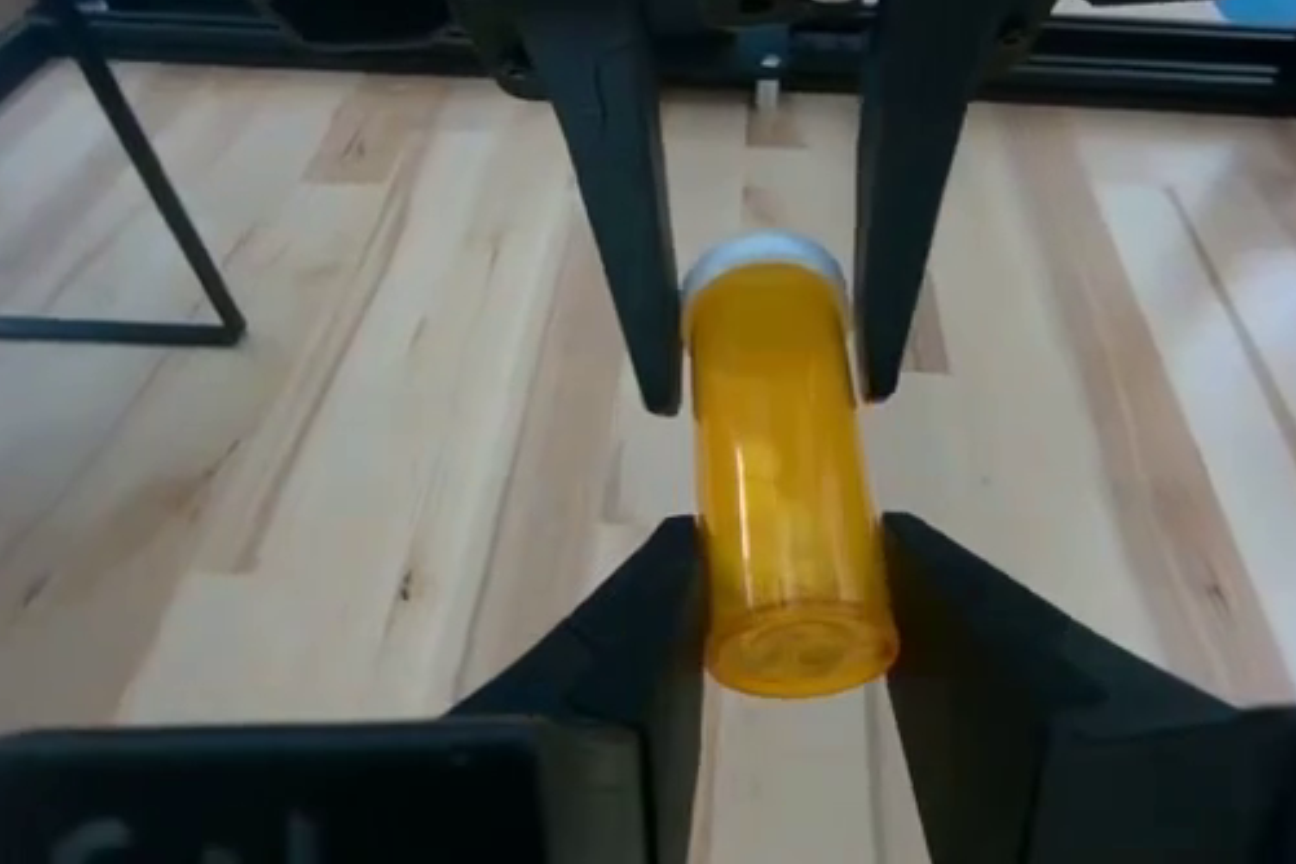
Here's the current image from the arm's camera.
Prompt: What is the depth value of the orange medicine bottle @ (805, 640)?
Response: about 9.0 cm

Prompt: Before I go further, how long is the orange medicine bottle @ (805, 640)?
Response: about 6.4 cm

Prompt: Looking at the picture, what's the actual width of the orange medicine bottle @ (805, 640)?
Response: about 2.0 cm

